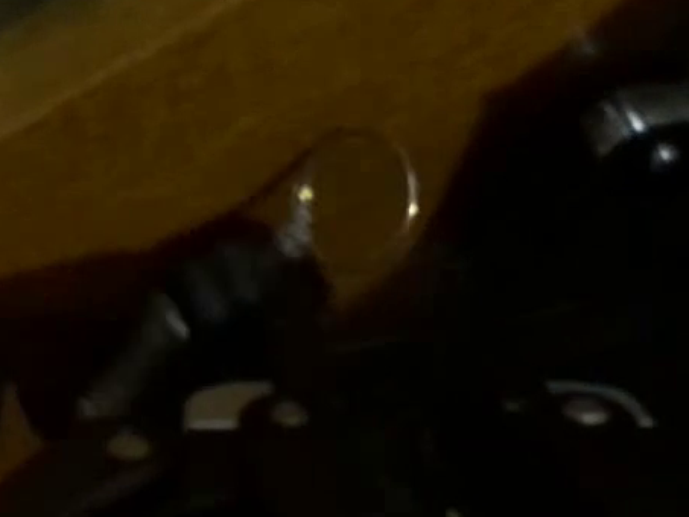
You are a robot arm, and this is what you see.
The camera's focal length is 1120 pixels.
Please give distance of the spot at pixel column 653, row 154 from the spot at pixel column 81, row 283. In inches, please. A rough figure will do. Answer: 4 inches
Estimate the real-world distance between the spot at pixel column 420, row 251 and the spot at pixel column 113, row 32. In inches, please. A rough figure will do. Answer: 4 inches
I need the actual distance from the spot at pixel column 356, row 11 to the spot at pixel column 79, row 269, not the on-screen one. In inches, please. A rough figure will do. Answer: 3 inches
Which is the more faraway one, the spot at pixel column 653, row 154 or the spot at pixel column 113, row 32? Answer: The spot at pixel column 653, row 154
From the camera, how far is the spot at pixel column 130, row 275? In inches, please. A rough figure will do. Answer: 8 inches
